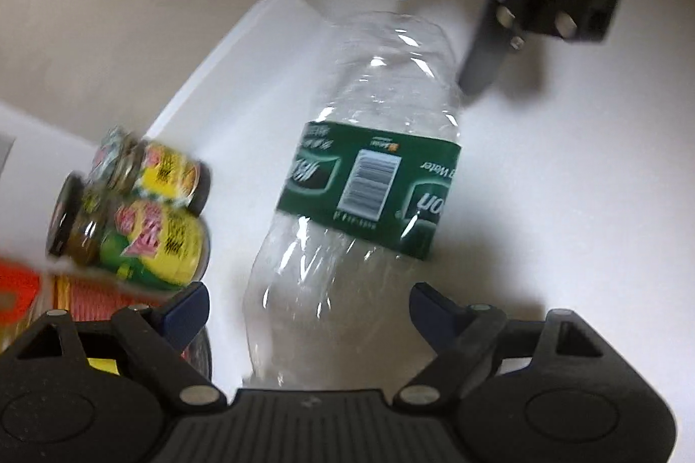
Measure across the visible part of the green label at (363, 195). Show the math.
Physical span ≈ 5.3 cm
Opposite edges: (351, 235), (385, 131)
Span in the image = √((385 - 351)² + (235 - 131)²) = 109 px
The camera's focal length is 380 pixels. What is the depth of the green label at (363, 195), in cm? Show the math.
Distance from the camera = focal length · physical span / span in the image = 380 · 5.3 / 109 = 18.5 cm
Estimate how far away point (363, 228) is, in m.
0.173
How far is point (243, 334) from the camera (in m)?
0.232
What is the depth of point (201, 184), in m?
0.319
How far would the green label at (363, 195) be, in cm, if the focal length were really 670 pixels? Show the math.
Distance from the camera = focal length · physical span / span in the image = 670 · 5.3 / 109 = 32.6 cm
